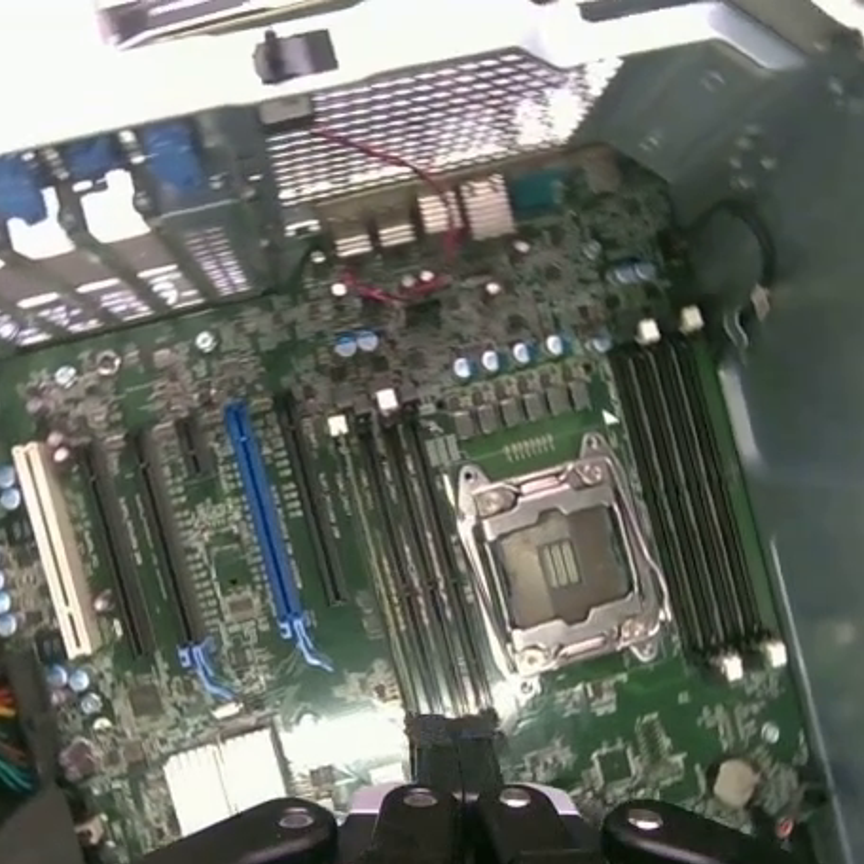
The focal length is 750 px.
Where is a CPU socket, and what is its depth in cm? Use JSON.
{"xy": [571, 582], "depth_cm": 32.7}
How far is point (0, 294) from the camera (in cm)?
23.7
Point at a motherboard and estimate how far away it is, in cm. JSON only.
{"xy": [423, 478], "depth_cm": 31.8}
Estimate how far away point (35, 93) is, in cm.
16.3
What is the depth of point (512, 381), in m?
0.327
